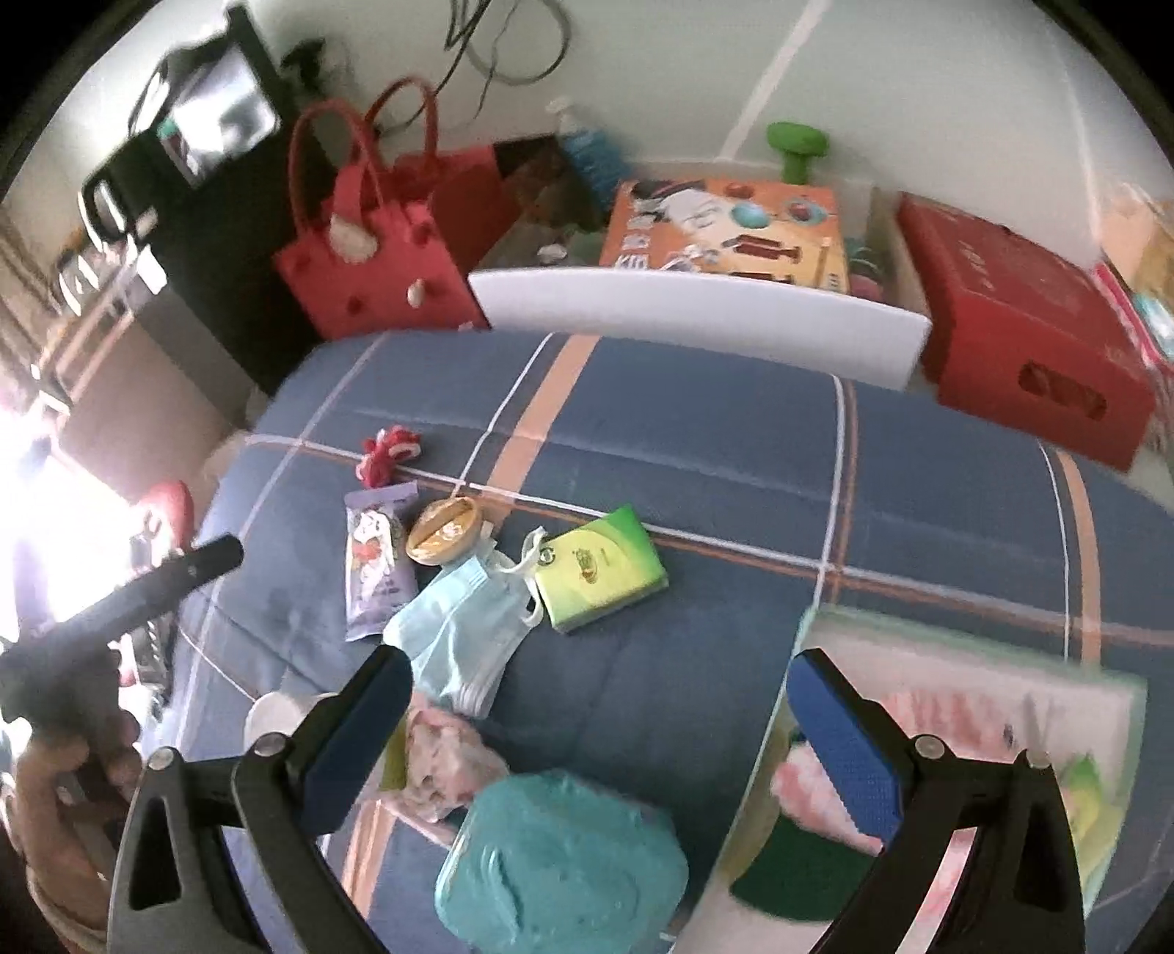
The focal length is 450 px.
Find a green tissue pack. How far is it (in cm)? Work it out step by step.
Pixel: (599, 569)
Opposite edges: (539, 592), (652, 545)
Size in pixels = sqrt((652 - 539)^2 + (592 - 545)^2) = 122 px
Actual size: about 6.5 cm
Depth = focal length * actual size / size in pixels = 450 * 6.5 / 122 = 24.0 cm
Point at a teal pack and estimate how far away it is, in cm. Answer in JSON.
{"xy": [566, 859], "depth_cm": 11.9}
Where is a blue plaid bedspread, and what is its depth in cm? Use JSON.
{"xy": [734, 470], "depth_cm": 27.1}
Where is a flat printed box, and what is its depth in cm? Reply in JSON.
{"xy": [731, 234], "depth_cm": 35.3}
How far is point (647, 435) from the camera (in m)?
0.295
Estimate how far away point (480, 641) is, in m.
0.232
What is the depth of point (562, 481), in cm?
28.9
